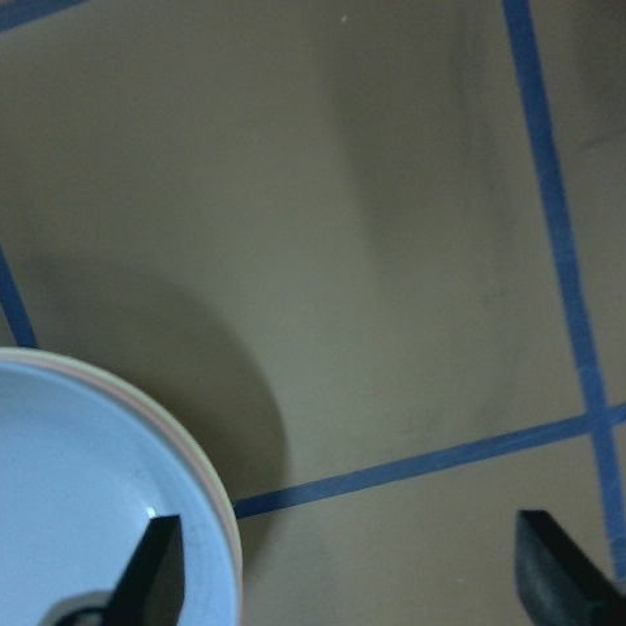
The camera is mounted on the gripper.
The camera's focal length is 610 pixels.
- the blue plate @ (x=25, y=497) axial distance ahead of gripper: 5.0 in
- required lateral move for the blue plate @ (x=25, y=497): left
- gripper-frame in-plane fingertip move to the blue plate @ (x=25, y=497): left by 5.7 in, down by 1.8 in
